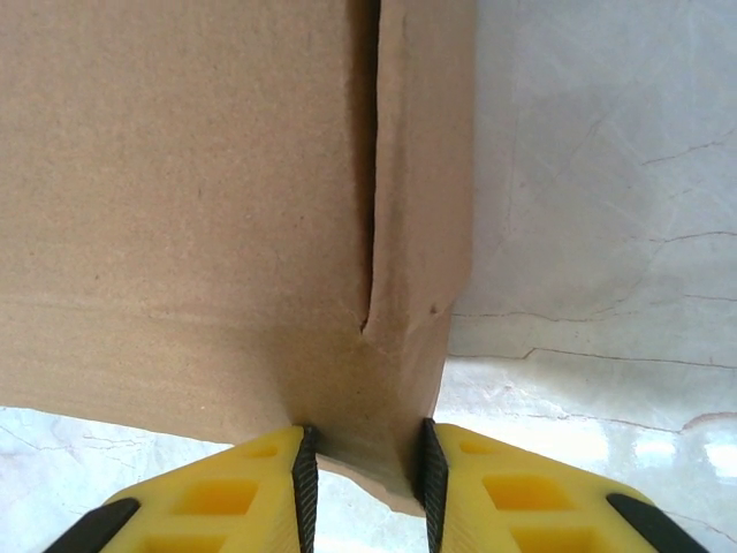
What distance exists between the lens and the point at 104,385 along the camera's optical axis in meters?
0.116

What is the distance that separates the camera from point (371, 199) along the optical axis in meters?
0.061

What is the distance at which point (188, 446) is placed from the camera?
0.532 ft

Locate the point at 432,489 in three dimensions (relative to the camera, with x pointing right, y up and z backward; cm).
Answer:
(1.2, -3.8, -8.1)

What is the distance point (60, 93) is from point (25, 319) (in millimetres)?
64

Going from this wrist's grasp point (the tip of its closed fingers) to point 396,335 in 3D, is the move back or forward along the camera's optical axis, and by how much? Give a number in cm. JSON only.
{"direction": "back", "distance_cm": 2.4}

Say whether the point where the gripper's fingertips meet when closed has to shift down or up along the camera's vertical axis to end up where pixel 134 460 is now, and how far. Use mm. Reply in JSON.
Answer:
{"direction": "down", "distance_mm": 37}

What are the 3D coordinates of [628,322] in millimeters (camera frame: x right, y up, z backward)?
(57, -9, -96)

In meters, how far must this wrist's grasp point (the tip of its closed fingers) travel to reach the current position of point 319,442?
0.011

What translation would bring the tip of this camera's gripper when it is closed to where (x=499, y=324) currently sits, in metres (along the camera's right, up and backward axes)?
(0.031, 0.024, -0.014)

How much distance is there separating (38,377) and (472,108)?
13.9 centimetres

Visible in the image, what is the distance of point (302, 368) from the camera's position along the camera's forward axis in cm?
8.0

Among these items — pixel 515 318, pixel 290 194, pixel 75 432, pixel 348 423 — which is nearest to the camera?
pixel 290 194

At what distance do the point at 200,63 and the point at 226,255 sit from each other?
0.029m

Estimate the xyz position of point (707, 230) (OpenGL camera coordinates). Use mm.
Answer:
(66, 9, -86)

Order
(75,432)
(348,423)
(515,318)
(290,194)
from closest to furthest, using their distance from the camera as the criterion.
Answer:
(290,194)
(348,423)
(515,318)
(75,432)

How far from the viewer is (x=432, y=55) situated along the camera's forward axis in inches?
2.49

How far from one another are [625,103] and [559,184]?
0.019m

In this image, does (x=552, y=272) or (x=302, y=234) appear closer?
(x=302, y=234)

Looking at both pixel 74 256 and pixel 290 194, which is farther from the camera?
pixel 74 256

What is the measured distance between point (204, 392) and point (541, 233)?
0.082 m

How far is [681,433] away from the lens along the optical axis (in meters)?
0.097

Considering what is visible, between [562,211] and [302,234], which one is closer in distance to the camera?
[302,234]

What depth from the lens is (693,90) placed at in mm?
82

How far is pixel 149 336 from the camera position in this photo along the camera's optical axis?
0.311ft

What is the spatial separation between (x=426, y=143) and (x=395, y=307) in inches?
0.94

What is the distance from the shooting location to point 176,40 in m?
0.064
